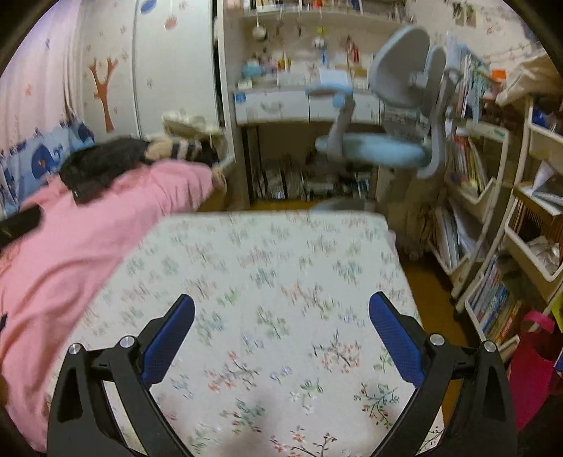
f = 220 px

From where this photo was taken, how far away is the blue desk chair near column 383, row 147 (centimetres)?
55.8
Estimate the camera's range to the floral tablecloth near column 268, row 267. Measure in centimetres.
32.6
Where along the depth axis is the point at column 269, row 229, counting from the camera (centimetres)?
41.6
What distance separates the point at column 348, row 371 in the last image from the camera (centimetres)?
17.9
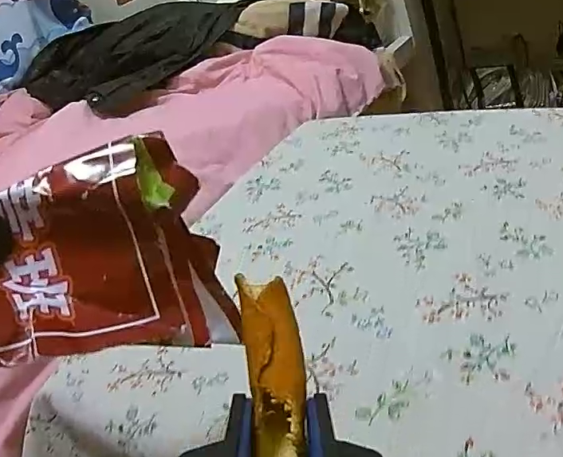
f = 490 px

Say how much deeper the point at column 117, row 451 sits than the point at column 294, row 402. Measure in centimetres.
16.6
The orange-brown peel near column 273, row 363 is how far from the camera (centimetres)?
12.0
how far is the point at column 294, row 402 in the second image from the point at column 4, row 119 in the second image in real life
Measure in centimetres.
146.3
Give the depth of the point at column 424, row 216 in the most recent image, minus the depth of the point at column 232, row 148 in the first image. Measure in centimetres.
-72.0
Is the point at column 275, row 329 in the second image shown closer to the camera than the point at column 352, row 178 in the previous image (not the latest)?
Yes.
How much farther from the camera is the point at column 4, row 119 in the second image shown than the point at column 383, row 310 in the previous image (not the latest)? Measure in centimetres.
116.9
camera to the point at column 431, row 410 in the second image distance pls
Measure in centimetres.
22.5
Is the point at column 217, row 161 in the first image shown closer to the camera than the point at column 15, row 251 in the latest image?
No.
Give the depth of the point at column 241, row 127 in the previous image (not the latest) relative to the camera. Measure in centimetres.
121.9
